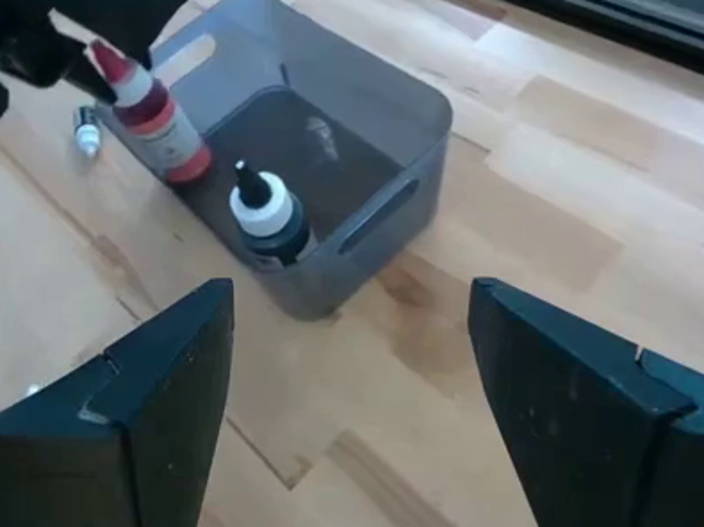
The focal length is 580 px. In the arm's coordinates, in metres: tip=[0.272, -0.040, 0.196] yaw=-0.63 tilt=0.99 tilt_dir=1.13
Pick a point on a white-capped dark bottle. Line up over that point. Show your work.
White-capped dark bottle: pixel (268, 214)
Spot straight below the gripper: (450, 490)
Gap right in the image ≈ -0.062 m
Gap up in the image ≈ 0.103 m
Image right, in the arm's axes = (cos(yaw), sin(yaw)) = (cos(-0.63), sin(-0.63)) = (0.808, -0.589)
Image up, in the arm's axes = (-sin(yaw), cos(yaw)) = (0.589, 0.808)
Move = gap right × image right + gap up × image up = -0.062 × (0.808, -0.589) + 0.103 × (0.589, 0.808) = (0.011, 0.120) m
New position = tip + move = (0.272, -0.040) + (0.011, 0.120) = (0.283, 0.080) m
Distance to move = √(0.011² + 0.120²) = 0.121 m
Lined up before moving (within 0.02 m)? 0.121 ≥ 0.02, so no
